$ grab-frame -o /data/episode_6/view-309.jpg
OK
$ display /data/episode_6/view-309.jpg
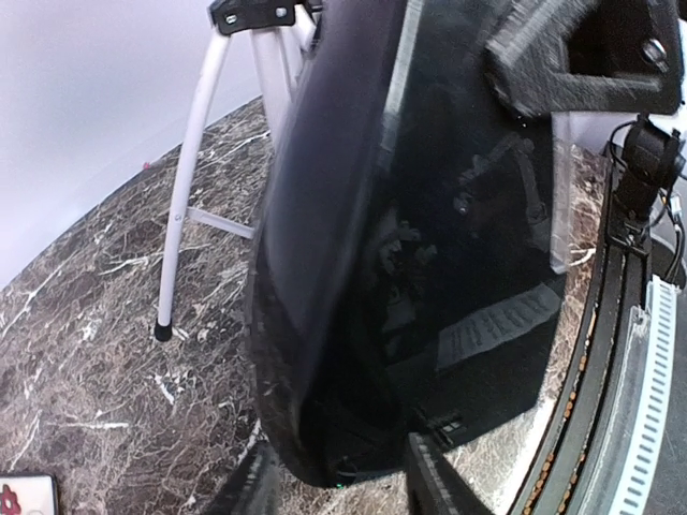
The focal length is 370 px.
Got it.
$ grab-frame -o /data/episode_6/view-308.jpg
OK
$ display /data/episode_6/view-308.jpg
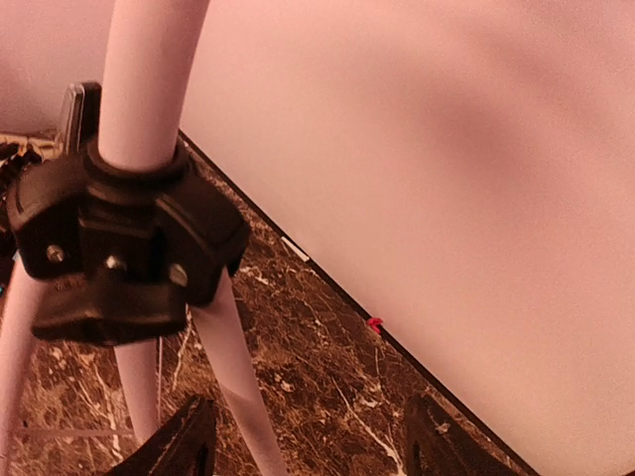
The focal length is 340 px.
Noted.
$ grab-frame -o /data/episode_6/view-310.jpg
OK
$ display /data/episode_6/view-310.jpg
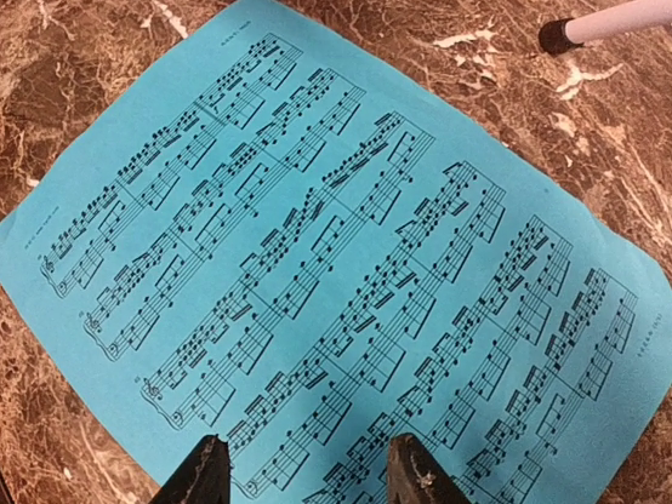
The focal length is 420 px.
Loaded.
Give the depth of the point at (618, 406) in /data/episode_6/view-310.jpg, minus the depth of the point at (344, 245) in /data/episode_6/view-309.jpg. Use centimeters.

6.5 cm.

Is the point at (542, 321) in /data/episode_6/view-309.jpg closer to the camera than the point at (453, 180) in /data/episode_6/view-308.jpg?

Yep.

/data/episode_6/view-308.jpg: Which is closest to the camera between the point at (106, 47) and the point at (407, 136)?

The point at (407, 136).

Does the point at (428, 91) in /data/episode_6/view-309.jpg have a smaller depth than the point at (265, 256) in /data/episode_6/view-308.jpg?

Yep.

